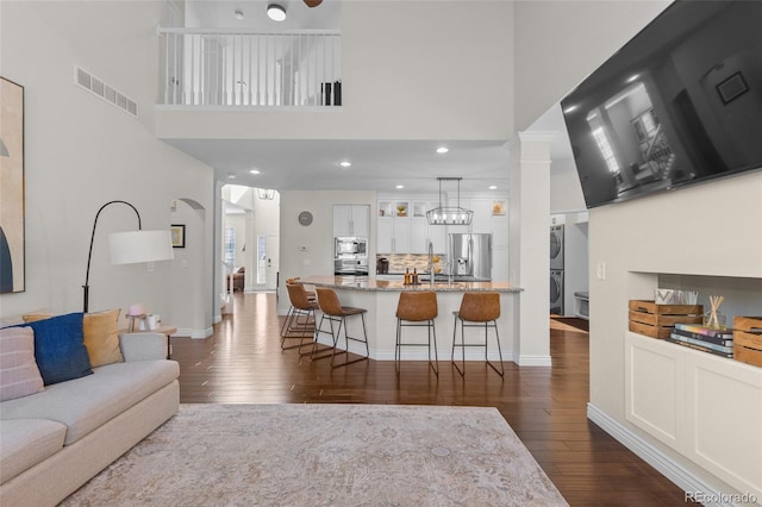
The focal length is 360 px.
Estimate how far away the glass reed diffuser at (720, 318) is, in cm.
208.6
